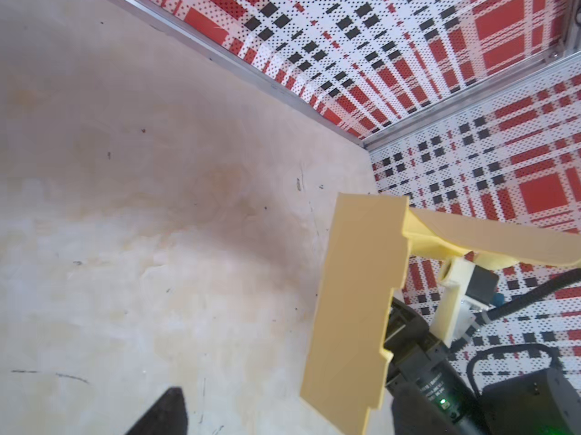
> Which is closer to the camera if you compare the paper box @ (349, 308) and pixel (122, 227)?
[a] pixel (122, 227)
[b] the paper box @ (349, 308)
[b] the paper box @ (349, 308)
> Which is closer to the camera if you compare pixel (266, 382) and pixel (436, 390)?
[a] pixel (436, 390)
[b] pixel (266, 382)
[a] pixel (436, 390)
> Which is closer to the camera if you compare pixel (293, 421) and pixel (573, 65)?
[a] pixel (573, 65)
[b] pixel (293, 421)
[b] pixel (293, 421)
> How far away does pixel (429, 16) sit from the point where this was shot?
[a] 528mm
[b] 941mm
[a] 528mm
